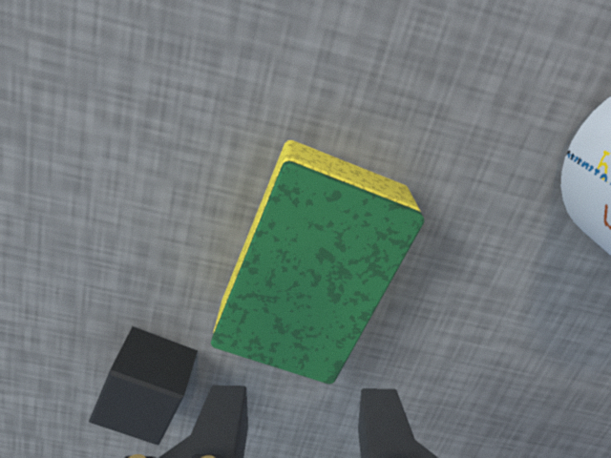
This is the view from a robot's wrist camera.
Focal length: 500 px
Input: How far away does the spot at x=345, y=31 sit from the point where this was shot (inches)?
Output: 7.4 inches.
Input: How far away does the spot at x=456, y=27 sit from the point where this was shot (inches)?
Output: 7.4 inches.
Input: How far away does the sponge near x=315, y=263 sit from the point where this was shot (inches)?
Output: 7.5 inches.
